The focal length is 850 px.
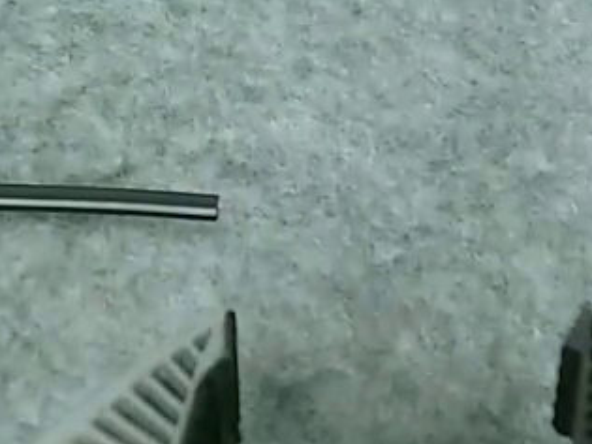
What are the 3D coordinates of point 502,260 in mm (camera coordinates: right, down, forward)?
(53, 10, 217)

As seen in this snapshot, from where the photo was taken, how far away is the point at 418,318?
0.199 meters

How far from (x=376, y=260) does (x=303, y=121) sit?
0.041 m

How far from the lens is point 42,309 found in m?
0.170

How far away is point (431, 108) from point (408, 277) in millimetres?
56

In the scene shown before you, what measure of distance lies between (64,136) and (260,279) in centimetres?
5.4

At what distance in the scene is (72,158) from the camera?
188mm

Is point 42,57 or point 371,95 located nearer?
point 42,57

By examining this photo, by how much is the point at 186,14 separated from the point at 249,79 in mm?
24

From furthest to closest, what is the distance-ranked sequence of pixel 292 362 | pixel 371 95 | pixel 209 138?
pixel 371 95, pixel 209 138, pixel 292 362

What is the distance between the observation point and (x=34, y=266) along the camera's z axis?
0.571 ft

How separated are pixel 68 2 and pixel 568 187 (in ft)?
0.472

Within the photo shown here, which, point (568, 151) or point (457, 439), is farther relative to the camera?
point (568, 151)

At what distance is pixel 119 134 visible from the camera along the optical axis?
0.195m

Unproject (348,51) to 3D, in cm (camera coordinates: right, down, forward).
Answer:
(1.5, -4.7, 23.4)

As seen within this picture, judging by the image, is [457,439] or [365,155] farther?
[365,155]

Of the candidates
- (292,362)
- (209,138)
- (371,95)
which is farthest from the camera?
(371,95)

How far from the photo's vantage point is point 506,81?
25.2 cm

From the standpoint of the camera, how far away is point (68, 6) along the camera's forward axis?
20.8 cm

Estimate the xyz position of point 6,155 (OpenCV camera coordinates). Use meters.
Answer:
(-0.062, -0.014, 0.183)

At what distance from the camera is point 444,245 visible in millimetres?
213

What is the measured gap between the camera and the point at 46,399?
163 mm
